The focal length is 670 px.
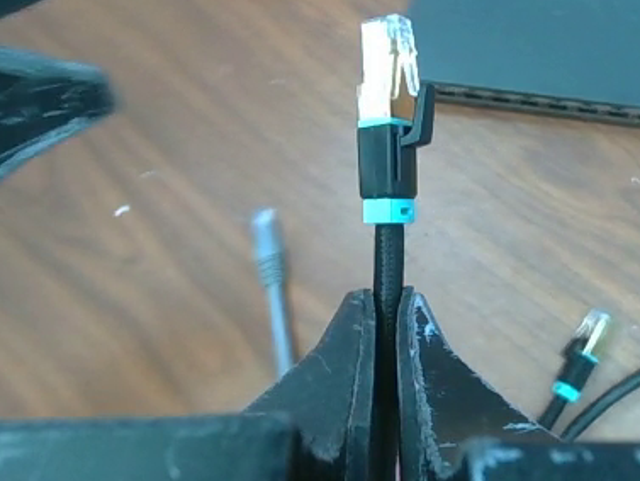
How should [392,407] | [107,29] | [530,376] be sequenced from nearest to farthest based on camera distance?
[392,407]
[530,376]
[107,29]

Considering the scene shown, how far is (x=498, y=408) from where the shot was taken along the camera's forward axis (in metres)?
0.09

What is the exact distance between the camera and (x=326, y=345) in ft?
0.37

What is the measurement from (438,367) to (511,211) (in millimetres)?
244

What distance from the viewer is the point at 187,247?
38.4cm

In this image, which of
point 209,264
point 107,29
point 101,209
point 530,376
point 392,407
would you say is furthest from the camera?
point 107,29

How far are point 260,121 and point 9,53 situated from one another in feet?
0.73

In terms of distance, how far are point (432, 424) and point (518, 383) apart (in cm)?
24.6

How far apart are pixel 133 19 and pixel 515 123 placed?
256 millimetres

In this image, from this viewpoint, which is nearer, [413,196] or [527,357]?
[413,196]

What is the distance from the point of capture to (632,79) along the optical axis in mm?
301

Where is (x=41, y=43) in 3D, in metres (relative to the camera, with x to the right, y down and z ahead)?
(-0.184, -0.131, 0.460)

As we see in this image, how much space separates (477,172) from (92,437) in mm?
321

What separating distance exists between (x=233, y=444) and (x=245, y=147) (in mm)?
361

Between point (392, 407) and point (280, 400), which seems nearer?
point (280, 400)

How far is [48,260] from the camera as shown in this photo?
0.41 meters

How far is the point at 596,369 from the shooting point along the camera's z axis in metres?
0.30

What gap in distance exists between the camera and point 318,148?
14.69 inches

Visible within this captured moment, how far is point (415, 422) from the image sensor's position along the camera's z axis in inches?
3.21

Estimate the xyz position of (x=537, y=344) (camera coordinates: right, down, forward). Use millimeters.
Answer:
(103, 49, 310)

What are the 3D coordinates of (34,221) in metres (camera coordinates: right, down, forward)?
(-0.171, -0.012, 0.423)

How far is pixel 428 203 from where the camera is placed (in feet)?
1.13

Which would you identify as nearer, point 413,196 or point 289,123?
point 413,196
